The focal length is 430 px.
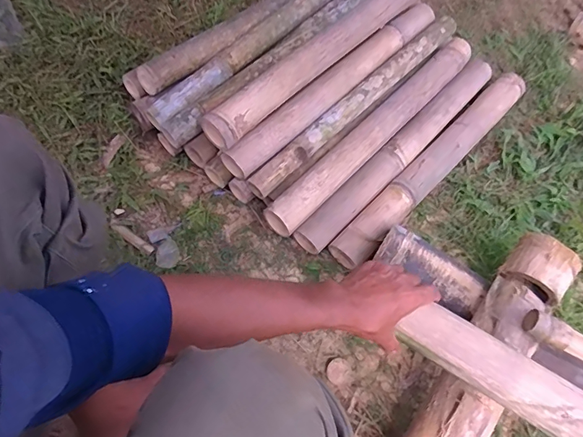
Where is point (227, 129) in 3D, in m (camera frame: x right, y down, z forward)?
(-0.108, -0.150, 0.727)

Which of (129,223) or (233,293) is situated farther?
(129,223)

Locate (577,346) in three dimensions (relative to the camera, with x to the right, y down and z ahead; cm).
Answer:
(39.4, 17.7, 59.3)

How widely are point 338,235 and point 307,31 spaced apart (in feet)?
1.403

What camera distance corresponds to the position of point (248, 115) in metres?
0.736

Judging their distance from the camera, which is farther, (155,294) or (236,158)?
(236,158)

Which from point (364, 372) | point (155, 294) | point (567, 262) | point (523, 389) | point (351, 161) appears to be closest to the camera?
point (155, 294)

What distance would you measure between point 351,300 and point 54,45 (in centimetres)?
86.4

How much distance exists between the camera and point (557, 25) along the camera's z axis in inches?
45.28

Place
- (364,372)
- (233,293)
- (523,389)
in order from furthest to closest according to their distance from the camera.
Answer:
(364,372), (523,389), (233,293)

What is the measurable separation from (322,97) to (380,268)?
0.422 m

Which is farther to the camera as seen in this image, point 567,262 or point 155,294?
point 567,262

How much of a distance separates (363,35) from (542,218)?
510 mm

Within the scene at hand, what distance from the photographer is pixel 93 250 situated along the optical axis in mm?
410

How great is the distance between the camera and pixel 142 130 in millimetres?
880

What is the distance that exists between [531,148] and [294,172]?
0.533 metres

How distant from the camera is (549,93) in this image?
3.345 feet

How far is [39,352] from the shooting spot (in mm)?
248

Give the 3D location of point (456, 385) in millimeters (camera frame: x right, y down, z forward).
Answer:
(219, 222, 573)

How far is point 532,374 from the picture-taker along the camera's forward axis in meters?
0.518

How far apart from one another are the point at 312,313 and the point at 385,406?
336 millimetres

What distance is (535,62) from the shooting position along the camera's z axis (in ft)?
3.487

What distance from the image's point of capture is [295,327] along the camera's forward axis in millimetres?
436
